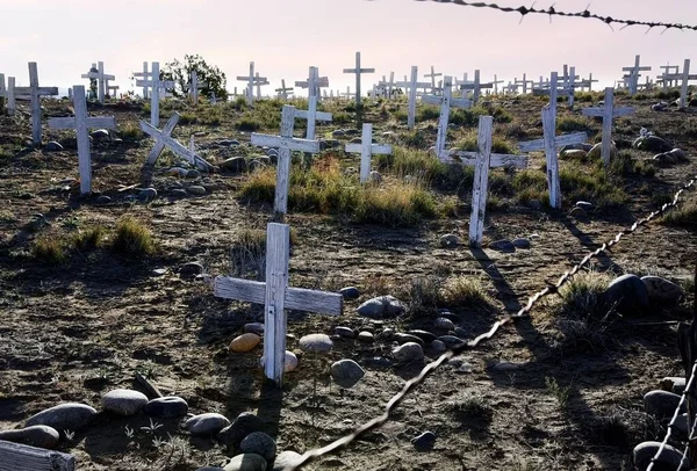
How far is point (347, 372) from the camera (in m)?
5.13
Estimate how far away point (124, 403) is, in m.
4.48
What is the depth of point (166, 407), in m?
4.48
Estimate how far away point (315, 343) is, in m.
5.58
